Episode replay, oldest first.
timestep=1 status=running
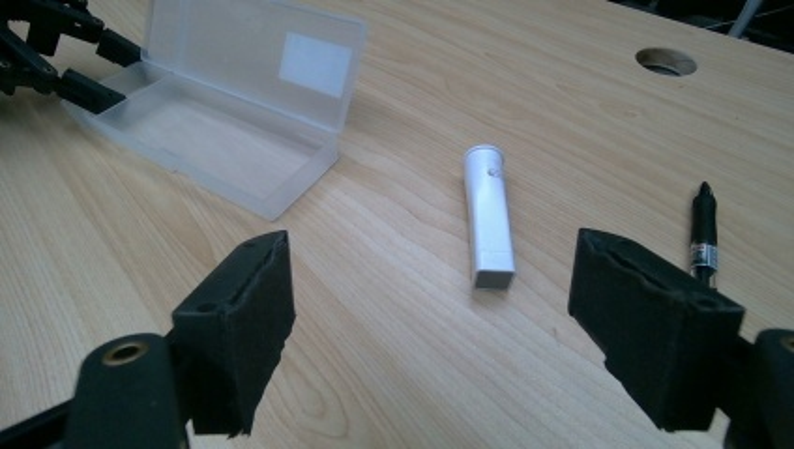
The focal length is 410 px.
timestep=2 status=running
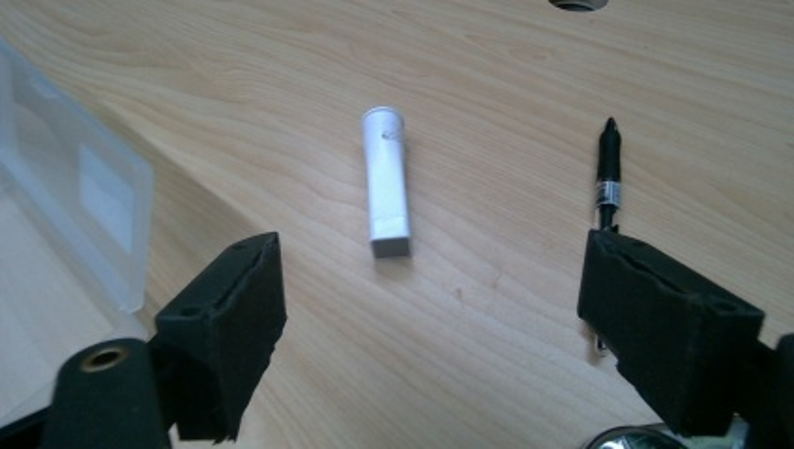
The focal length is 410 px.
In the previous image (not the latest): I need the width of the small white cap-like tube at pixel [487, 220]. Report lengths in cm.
about 2.1 cm

